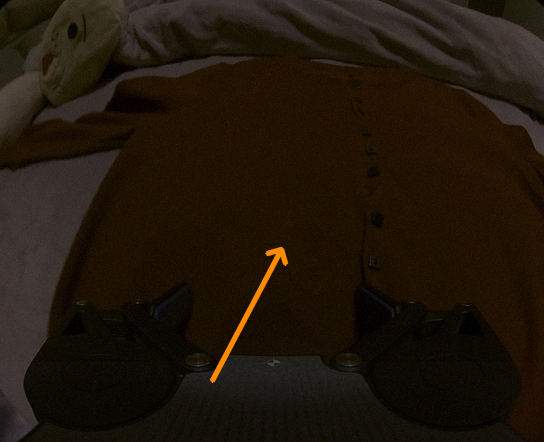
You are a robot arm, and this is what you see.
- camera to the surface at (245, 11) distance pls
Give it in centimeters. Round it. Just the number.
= 33
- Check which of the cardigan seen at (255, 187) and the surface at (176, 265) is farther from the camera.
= cardigan seen at (255, 187)
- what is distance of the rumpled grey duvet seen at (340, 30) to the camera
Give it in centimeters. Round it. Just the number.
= 32
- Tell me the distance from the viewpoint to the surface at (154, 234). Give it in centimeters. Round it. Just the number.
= 16
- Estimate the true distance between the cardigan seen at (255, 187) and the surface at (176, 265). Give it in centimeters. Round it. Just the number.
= 8
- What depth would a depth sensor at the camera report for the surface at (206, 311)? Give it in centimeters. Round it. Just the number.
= 13
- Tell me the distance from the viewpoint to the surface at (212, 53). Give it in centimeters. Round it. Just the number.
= 40
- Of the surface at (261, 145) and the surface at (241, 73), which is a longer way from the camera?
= surface at (241, 73)
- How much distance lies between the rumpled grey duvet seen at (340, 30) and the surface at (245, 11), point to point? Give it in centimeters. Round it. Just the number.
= 17
